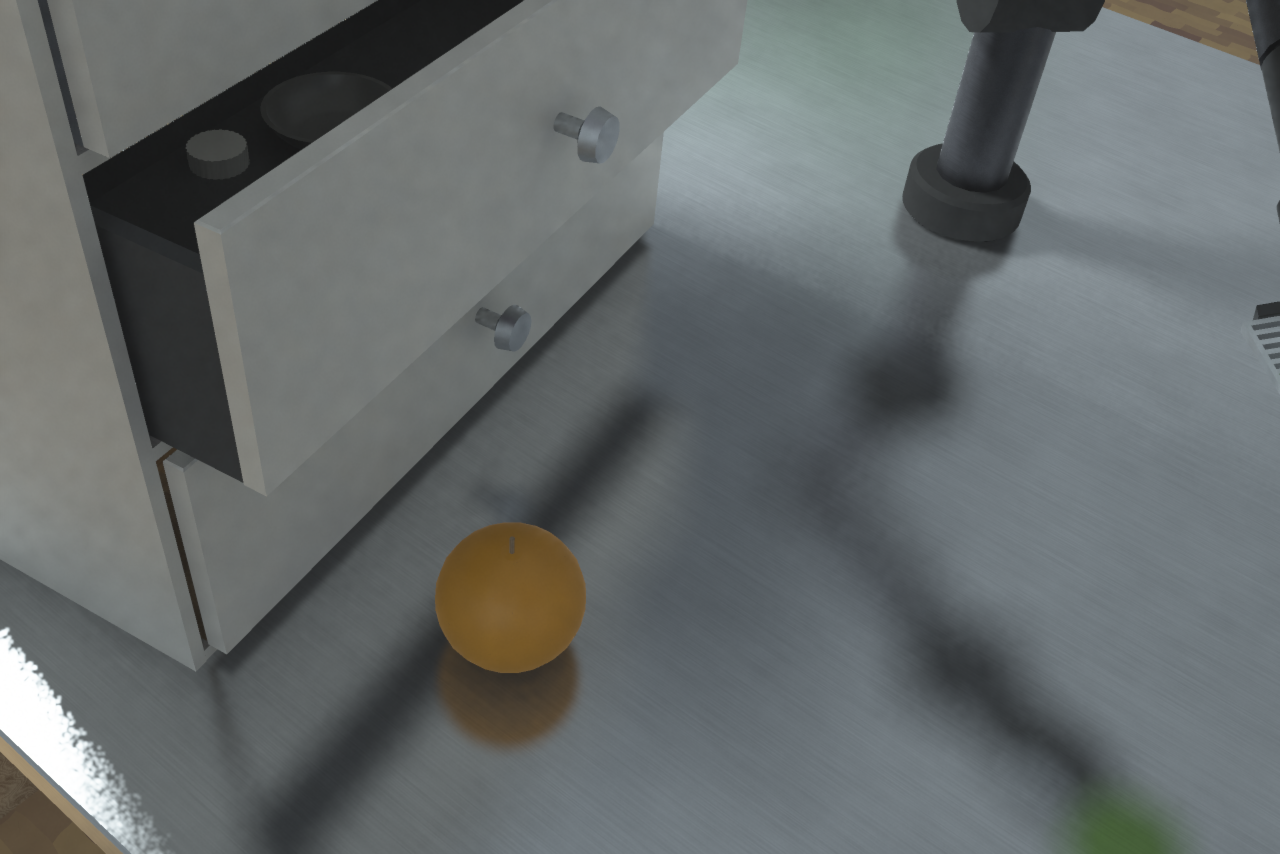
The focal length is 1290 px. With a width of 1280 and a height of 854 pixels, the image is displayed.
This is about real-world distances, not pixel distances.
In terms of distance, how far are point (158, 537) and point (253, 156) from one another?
238mm

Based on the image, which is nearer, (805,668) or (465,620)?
(465,620)

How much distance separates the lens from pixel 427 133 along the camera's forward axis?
535mm

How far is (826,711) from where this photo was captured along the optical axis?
26.22 inches

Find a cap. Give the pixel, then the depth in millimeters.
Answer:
(217,154), 690 millimeters

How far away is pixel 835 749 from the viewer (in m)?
0.65

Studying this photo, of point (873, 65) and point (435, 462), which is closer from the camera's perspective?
point (435, 462)

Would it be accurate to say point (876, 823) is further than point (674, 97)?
No

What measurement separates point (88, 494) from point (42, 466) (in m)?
0.03

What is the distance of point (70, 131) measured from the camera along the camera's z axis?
17.44 inches

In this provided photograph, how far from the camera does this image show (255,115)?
2.432ft

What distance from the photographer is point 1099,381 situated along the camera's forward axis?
0.88 meters

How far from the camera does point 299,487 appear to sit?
2.128ft

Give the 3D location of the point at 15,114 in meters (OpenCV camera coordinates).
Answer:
(-0.214, -0.107, 0.440)

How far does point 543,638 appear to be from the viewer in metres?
0.63

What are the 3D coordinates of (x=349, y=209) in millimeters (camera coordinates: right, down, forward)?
(-114, -86, 506)

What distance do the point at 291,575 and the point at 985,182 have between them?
58.9 cm

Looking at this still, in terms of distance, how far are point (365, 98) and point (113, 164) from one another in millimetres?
147
